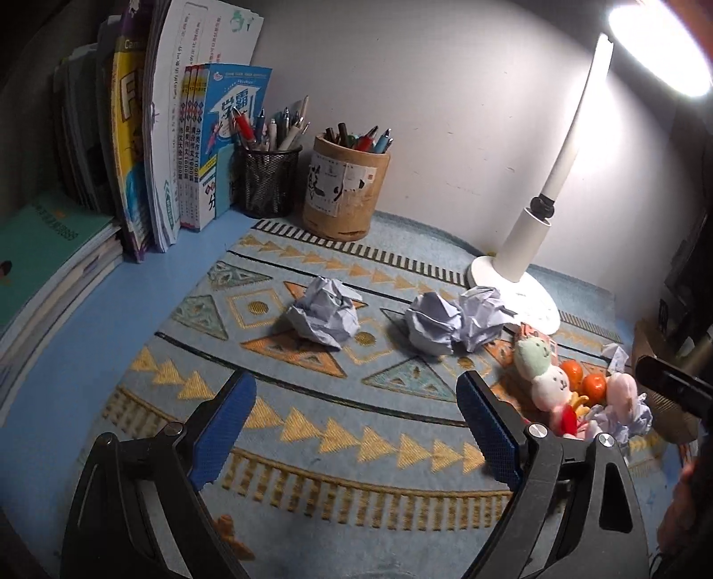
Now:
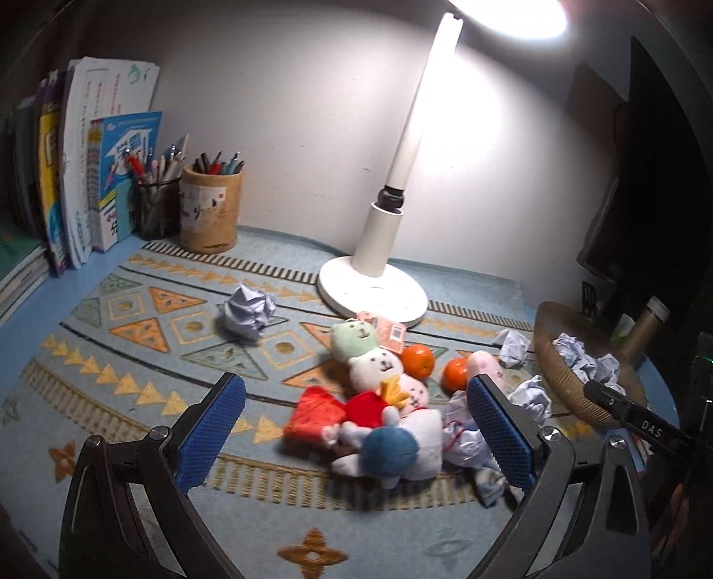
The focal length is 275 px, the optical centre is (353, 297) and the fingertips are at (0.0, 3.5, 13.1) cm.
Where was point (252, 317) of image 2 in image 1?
[448, 334]
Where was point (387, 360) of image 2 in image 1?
[563, 379]
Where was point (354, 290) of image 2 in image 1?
[506, 297]
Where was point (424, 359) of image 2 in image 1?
[579, 375]
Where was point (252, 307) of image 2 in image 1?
[451, 324]
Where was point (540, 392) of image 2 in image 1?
[647, 408]
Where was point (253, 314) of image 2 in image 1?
[451, 330]
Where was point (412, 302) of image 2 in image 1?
[549, 312]
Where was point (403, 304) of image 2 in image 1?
[544, 314]
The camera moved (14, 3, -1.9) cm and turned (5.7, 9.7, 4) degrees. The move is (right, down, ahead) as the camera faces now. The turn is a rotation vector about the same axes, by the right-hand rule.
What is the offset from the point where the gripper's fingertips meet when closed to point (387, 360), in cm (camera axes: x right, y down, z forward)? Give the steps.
Same point in image 1: (563, 379)
Lens distortion: too large to triangulate
Depth ≈ 23.7 cm
Right of the camera ≈ 3.0 cm
Down from the camera ≈ 5.6 cm
From the fingertips = (right, down, depth) - fingertips = (3.0, 5.6, 23.7) - (0.0, 3.5, 13.1) = (3.0, 2.1, 10.6) cm
Between the fingers? no
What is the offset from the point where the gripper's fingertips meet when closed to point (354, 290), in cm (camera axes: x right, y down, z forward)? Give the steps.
Same point in image 1: (506, 297)
Lens distortion: too large to triangulate
Depth ≈ 35.9 cm
Right of the camera = (x - centre x) · depth / focal length = (354 - 353) · 35.9 / 275 = 0.1 cm
Down from the camera = (y - centre y) · depth / focal length = (290 - 297) · 35.9 / 275 = -0.9 cm
From the fingertips = (right, down, depth) - fingertips = (0.1, -0.9, 35.9) - (0.0, 3.5, 13.1) = (0.1, -4.4, 22.8) cm
Between the fingers? no
